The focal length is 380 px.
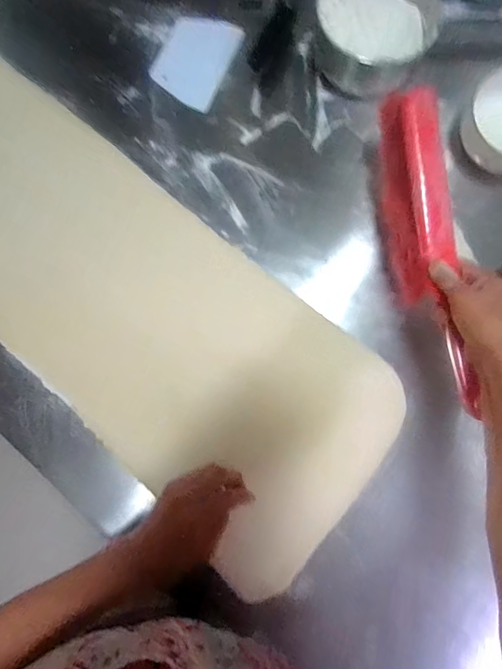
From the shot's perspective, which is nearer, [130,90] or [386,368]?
[386,368]

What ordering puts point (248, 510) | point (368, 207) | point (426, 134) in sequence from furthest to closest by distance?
point (368, 207), point (248, 510), point (426, 134)

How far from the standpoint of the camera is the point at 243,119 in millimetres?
581

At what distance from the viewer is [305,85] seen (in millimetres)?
593

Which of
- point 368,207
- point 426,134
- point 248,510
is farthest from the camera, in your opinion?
point 368,207

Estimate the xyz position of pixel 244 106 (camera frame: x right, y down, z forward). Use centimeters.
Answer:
(-1.0, -34.7, 58.4)

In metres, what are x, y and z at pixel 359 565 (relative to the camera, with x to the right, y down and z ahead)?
(0.138, 0.293, 0.488)

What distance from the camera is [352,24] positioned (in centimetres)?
55.3

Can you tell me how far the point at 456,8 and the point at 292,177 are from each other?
30.9cm

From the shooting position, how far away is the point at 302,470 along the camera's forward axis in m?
0.49

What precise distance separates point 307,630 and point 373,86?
2.448ft

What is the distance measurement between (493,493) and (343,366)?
0.22m

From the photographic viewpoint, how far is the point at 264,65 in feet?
1.95

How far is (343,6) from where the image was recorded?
21.37 inches

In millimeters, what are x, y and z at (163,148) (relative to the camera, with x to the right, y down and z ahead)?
(-130, -277, 571)

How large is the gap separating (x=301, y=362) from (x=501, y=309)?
23.4 centimetres

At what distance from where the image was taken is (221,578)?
46.2 cm

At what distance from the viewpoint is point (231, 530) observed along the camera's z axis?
47.4 centimetres

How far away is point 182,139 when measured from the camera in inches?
22.60

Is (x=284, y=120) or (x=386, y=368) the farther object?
(x=284, y=120)

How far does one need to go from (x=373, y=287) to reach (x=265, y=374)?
0.19 metres

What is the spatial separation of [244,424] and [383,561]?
0.25 meters

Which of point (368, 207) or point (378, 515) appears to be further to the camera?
point (368, 207)
